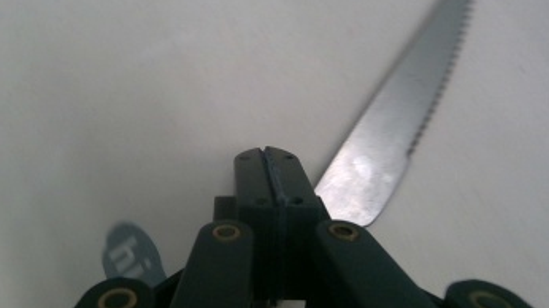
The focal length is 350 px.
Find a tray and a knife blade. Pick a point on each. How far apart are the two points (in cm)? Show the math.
Tray: pixel (56, 86), depth ≈ 12.6 cm
Knife blade: pixel (405, 118), depth ≈ 11.2 cm
Difference in the image plane ≈ 12.2 cm
Depth difference = 12.6 − 11.2 = 1.4 cm
Total distance = √(difference in the image plane² + depth difference²) = √(12.2² + 1.4²) = 12.3 cm
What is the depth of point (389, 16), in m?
0.12
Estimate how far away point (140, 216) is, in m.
0.11
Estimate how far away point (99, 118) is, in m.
0.12
